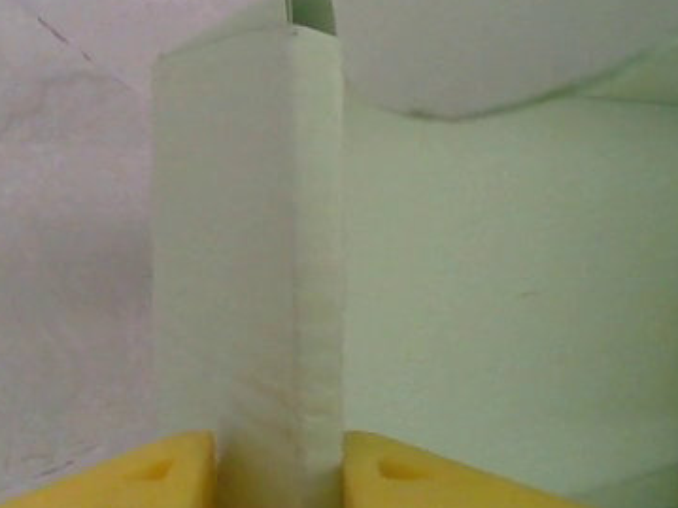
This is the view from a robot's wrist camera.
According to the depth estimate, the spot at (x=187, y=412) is 10.1 cm from the camera.
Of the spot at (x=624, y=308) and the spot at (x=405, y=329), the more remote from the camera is the spot at (x=624, y=308).
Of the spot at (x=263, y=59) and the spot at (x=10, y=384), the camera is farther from the spot at (x=10, y=384).
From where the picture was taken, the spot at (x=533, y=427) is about 17.1 cm away.
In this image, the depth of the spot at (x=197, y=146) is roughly 9.2 cm.
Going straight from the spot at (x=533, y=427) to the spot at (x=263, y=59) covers 12.1 cm.
